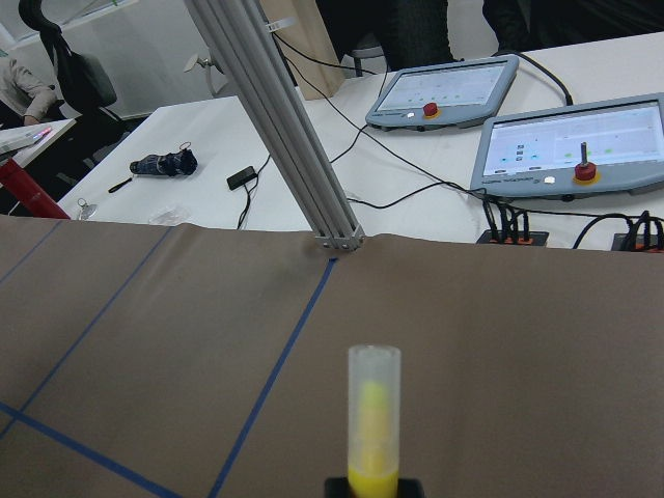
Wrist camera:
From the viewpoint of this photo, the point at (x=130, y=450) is 59.0 centimeters away.
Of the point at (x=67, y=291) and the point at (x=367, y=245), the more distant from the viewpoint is the point at (x=67, y=291).
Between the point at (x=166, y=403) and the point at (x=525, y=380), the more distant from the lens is the point at (x=166, y=403).
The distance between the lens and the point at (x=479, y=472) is 42.7 centimeters.
